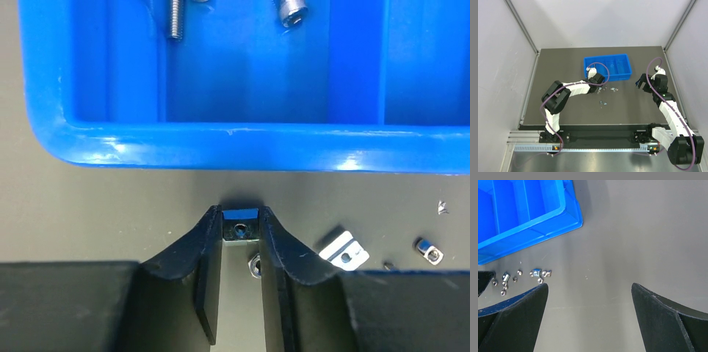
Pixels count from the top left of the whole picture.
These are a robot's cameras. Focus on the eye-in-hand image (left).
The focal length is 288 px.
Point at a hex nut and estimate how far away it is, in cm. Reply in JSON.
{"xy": [255, 266], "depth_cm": 15.3}
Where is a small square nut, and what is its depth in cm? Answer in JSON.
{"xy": [240, 232], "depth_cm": 14.3}
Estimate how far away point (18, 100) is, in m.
0.149
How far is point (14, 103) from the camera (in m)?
0.149
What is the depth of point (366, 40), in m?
0.095
